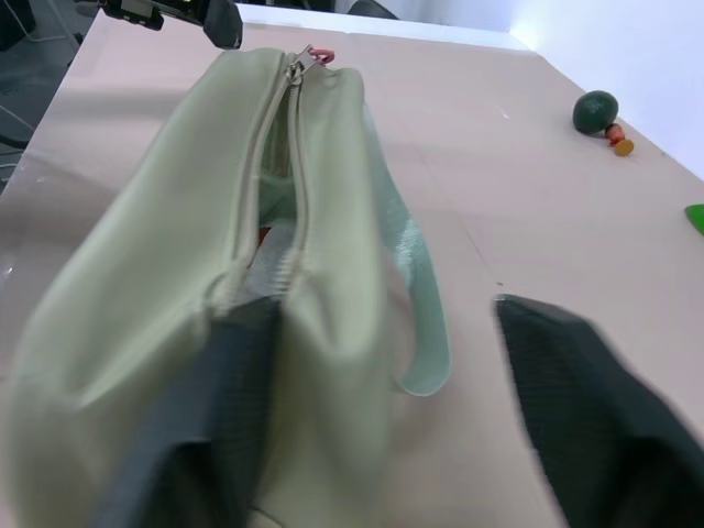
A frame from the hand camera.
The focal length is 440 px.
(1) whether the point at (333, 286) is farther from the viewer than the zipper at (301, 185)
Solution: No.
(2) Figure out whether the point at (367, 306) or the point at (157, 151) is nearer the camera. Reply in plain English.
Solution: Of the point at (157, 151) and the point at (367, 306), the shallower in depth is the point at (367, 306).
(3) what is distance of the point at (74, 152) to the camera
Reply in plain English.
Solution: The distance from the camera to the point at (74, 152) is 38.8 centimeters.
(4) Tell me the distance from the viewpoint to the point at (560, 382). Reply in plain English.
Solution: As far as I can tell, the point at (560, 382) is 7.6 centimeters from the camera.
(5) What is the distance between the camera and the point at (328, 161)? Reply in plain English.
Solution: In this image, the depth of the point at (328, 161) is roughly 13.5 centimeters.
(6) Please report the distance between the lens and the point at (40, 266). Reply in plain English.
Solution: From where the picture was taken, the point at (40, 266) is about 29.5 centimeters away.
